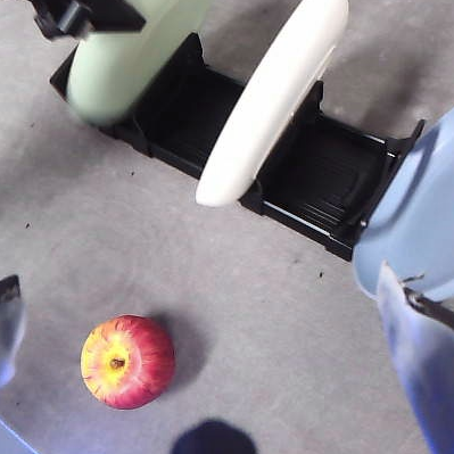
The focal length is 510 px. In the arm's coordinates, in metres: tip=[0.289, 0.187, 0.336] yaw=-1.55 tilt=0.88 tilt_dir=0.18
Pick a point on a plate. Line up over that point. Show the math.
Plate: pixel (148, 14)
Going straight down, the gripper lands at: (276, 410)
Gap right in the picture ≈ -0.075 m
Gap up in the picture ≈ 0.276 m
Picture right, in the arm's axes = (cos(yaw), sin(yaw)) = (cos(-1.55), sin(-1.55)) = (0.021, -1.000)
Picture up, in the arm's axes = (-sin(yaw), cos(yaw)) = (1.000, 0.021)
Move = gap right · picture right + gap up · picture up = -0.075 · (0.021, -1.000) + 0.276 · (1.000, 0.021) = (0.274, 0.081) m
New position = tip + move = (0.289, 0.187) + (0.274, 0.081) = (0.563, 0.268) m
Length of the move = √(0.274² + 0.081²) = 0.286 m
Lined up before the move (within 0.02 m)? 0.286 ≥ 0.02, so no
